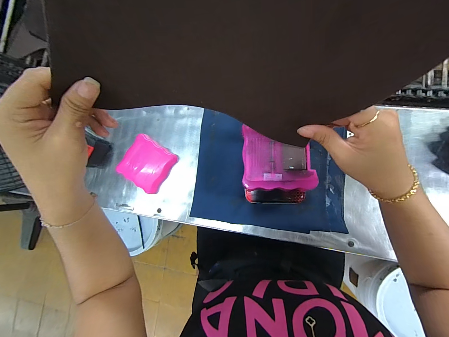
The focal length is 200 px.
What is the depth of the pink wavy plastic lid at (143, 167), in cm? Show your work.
Edge pixels: (126, 150), (167, 177)
True size ~ 11.2 cm
Apparent size = sqrt((167 - 126)**2 + (177 - 150)**2) = 49 px
Distance from the camera = focal length * true size / apparent size = 200 * 11.2 / 49 = 45.7 cm
